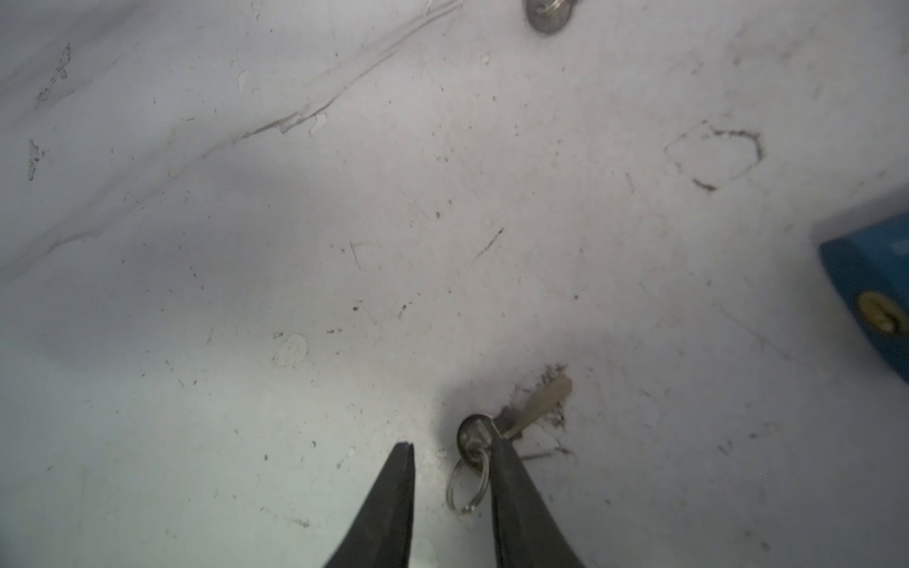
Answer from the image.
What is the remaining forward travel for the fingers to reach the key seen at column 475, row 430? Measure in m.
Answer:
approx. 0.012 m
